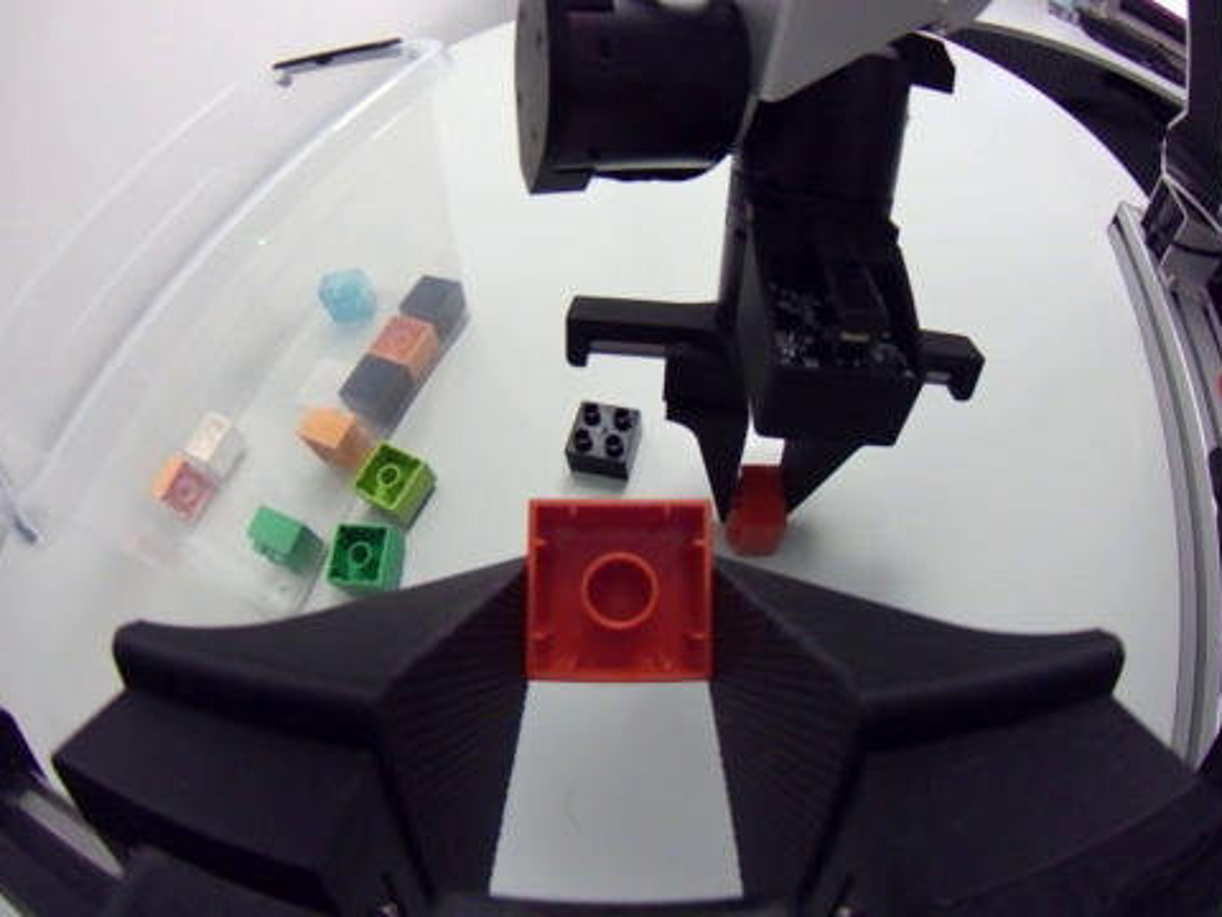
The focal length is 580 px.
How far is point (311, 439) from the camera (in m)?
0.248
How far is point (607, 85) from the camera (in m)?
0.130
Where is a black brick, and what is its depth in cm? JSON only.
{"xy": [607, 439], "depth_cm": 28.2}
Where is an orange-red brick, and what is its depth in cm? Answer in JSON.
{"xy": [622, 592], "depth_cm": 9.7}
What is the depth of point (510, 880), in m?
0.186
